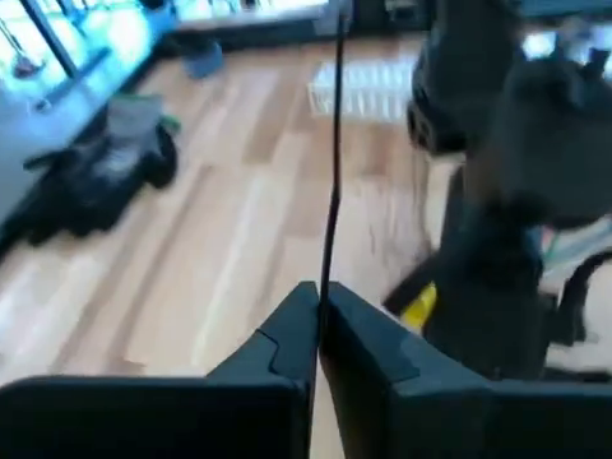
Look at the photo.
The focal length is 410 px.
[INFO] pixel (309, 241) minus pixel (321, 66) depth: -21.1 cm.
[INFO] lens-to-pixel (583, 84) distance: 18.9 cm.
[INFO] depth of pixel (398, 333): 7.6 cm.
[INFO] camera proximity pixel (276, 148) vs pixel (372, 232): Pixel (372, 232).
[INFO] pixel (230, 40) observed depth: 69.0 cm.
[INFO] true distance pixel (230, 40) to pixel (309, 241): 47.0 cm.
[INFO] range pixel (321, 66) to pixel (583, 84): 45.0 cm.
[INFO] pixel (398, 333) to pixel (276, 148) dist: 42.9 cm.
